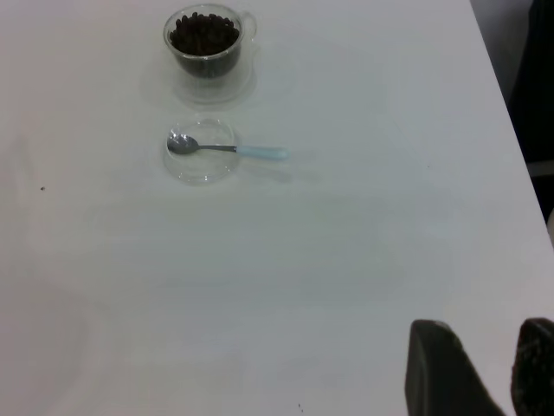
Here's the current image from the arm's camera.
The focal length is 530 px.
Query: Need the closer of the coffee cup and pixel <140, 392> to the camera.
Result: Pixel <140, 392> is the nearer one.
Query: Say the depth of pixel <442, 42>.
Result: That's 65.7 centimetres.
Query: Compute the depth difference, the cup lid at <201, 169> minus pixel <169, 332>.
Result: Around 9.2 centimetres, I think.
Query: Say the depth of pixel <460, 273>.
Result: 49.9 centimetres, roughly.
Query: Locate the blue spoon and estimate the distance from the camera (centimetres).
Result: <228, 149>, 58.2 centimetres
